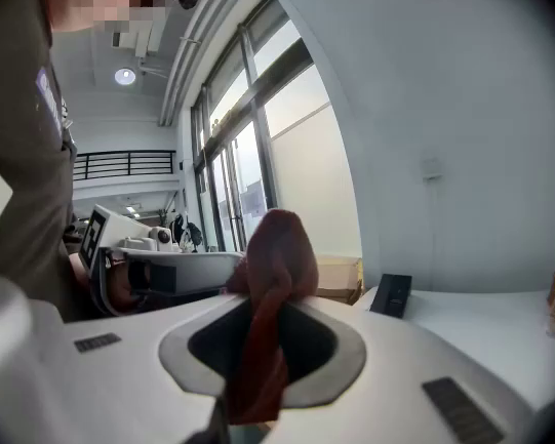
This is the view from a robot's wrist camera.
Tell me the distance from the viewpoint to point [313, 192].
4.5 ft
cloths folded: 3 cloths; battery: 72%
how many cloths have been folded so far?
3 cloths
Compare the depth of point [339, 230] and point [373, 271]. Which is farther?
point [339, 230]
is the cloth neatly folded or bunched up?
bunched up
Need to know the nearer one: the point located at [390, 295] or point [145, 205].
the point located at [390, 295]
Which has the larger distance to the camera, point [373, 94] or point [142, 126]?
point [142, 126]
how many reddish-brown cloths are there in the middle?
there's one reddish-brown cloth.
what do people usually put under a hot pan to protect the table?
a trivet
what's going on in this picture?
a reddish-brown cloth is poking up through a dark opening in a pale surface, with a person standing at the left and tall windows behind in a bright, high-ceilinged room.
